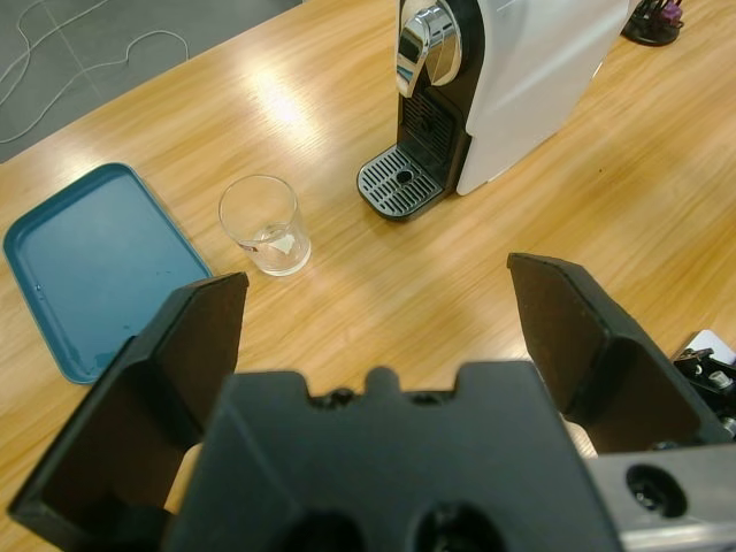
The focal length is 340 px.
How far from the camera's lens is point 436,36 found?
23.7cm

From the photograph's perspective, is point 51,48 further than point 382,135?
Yes

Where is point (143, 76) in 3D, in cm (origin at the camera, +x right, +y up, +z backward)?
(-101.7, 96.9, -147.0)

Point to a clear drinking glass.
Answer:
[263, 224]

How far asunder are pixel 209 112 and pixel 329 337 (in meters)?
0.351

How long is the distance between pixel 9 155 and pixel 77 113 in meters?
0.324

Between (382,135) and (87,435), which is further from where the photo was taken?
(382,135)

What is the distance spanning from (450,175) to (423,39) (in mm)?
139

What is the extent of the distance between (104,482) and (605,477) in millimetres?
83

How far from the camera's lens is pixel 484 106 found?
0.906ft

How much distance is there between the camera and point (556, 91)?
33.5cm

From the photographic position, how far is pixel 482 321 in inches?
14.08

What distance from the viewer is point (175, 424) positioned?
8.2 centimetres

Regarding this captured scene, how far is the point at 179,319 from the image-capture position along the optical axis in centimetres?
8.2

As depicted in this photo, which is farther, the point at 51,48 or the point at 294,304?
the point at 51,48

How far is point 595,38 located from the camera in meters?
0.301

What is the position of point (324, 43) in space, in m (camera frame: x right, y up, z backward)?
(-0.074, 0.372, -0.495)

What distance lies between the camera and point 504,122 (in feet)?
1.043
